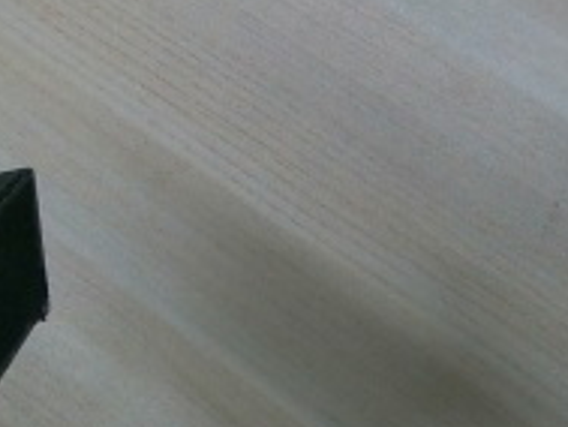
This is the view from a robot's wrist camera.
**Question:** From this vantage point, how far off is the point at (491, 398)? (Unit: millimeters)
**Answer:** ~129 millimetres

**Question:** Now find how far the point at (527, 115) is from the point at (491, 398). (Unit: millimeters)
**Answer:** ~57 millimetres

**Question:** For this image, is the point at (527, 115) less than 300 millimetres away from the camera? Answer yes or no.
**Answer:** Yes

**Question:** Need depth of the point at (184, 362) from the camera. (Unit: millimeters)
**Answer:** ~133 millimetres

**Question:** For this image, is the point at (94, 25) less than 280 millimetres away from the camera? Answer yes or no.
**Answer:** Yes

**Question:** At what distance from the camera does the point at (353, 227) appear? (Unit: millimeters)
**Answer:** ~134 millimetres

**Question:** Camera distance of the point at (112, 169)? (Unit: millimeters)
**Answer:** ~138 millimetres

